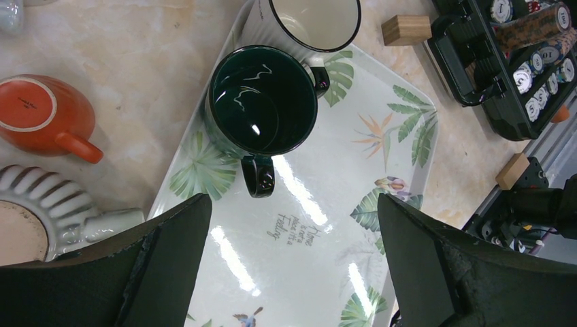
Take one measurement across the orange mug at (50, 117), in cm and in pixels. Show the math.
Actual size ≈ 6.1 cm
Edges: (45, 155), (57, 79)
Size in the image = √((57 - 45)² + (155 - 79)²) = 77 px
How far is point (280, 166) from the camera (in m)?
0.33
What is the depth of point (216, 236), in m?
0.29
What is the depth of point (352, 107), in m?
0.37
